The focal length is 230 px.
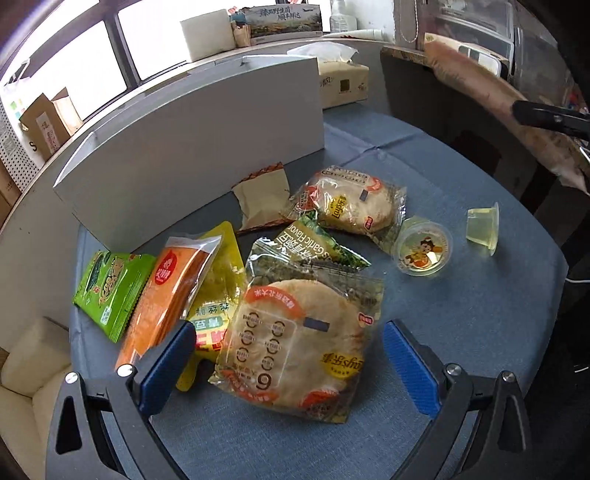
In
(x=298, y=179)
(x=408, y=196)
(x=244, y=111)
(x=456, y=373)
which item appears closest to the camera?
(x=456, y=373)

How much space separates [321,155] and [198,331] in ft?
0.75

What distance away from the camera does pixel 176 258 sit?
15.0cm

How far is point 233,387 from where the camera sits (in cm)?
11.1

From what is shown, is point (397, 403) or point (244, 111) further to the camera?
point (244, 111)

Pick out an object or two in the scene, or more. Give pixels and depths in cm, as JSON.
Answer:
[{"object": "green pack", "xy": [110, 288], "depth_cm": 15.1}, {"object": "large round flatbread pack", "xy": [298, 339], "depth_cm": 11.1}, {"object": "yellow pack", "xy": [217, 291], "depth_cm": 15.1}, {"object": "white box", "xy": [191, 147], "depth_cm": 17.5}, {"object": "orange pack", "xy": [162, 299], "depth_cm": 13.3}, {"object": "smaller bread pack", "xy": [350, 203], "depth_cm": 17.3}]

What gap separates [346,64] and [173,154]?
35.1cm

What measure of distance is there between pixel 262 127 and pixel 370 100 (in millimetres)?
536

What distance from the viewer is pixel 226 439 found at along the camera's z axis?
109 millimetres

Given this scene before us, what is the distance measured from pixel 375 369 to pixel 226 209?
0.638ft

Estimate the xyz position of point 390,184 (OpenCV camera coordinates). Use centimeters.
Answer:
(9.8, -7.0, 20.0)

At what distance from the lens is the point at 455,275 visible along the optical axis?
5.90 inches

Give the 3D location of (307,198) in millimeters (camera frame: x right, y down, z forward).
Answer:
(13, -47, 181)

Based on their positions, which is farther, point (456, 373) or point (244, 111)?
point (244, 111)

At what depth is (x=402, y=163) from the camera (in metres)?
0.23

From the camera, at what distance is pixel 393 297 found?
15.0 centimetres

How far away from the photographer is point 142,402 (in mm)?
52

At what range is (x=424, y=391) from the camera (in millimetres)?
62
